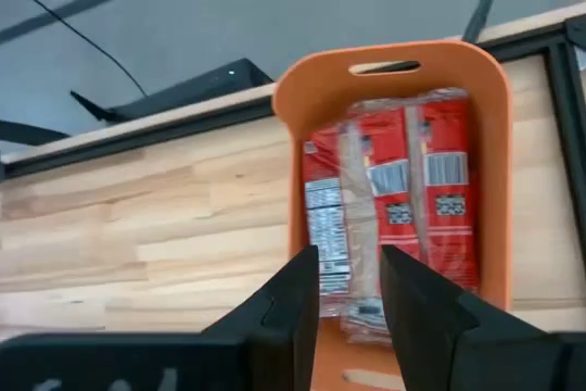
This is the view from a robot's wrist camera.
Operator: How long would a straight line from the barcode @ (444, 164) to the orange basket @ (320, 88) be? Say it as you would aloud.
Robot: thirteen centimetres
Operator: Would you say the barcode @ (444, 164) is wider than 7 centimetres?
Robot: nope
